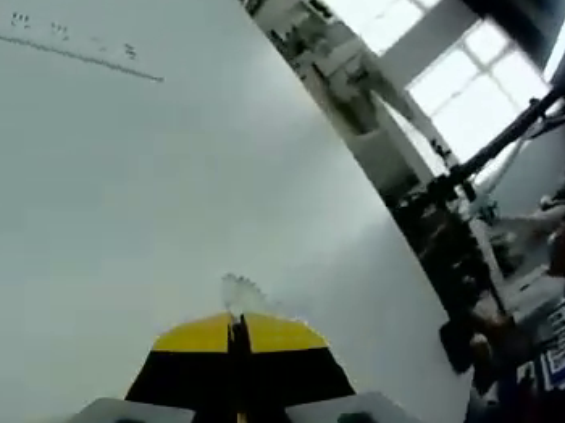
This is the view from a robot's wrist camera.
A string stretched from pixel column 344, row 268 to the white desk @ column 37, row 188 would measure 32 centimetres.
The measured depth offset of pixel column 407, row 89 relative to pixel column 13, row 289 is 427 centimetres.
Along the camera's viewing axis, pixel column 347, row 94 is 458 centimetres out.
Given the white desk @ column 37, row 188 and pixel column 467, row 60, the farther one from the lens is pixel column 467, row 60.
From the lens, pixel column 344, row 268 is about 39 centimetres away.
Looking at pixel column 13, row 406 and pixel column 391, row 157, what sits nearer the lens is pixel column 13, row 406.
